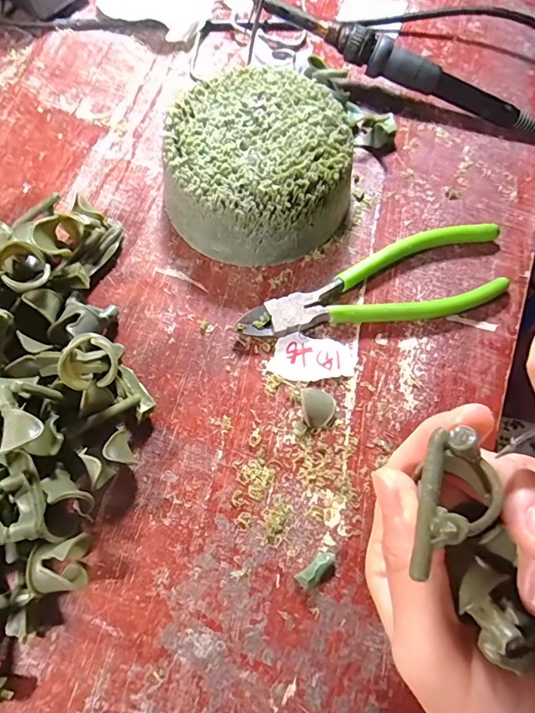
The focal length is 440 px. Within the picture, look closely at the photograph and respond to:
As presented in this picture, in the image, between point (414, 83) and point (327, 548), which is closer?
point (327, 548)

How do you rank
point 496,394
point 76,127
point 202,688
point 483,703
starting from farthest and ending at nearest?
point 76,127
point 496,394
point 202,688
point 483,703

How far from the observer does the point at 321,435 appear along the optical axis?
22.3 cm

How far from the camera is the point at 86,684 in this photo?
0.593 feet

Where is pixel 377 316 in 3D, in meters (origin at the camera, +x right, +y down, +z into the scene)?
(0.060, -0.022, 0.240)

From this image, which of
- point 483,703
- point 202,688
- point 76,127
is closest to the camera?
point 483,703

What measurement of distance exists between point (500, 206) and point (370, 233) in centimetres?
8.6

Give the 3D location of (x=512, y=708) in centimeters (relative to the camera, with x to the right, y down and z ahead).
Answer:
(6.3, 9.1, 11.1)

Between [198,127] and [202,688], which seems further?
[198,127]

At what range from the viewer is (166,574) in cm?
19.7

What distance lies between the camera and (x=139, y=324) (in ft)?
0.795

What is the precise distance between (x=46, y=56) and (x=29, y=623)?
0.353 m

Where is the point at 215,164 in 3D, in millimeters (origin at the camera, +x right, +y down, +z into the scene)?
(-27, -100, 229)

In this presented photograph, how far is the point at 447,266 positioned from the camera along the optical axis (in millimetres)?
263

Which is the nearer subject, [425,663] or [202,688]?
[425,663]

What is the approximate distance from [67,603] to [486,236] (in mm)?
294

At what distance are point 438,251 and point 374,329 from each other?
2.65 inches

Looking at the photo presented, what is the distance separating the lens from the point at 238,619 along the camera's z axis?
0.192 metres

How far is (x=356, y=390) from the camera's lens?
23.3 cm

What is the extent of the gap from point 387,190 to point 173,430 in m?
0.199

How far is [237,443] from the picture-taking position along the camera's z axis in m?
0.220

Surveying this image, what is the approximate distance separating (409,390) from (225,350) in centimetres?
10.1

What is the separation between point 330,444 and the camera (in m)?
0.222
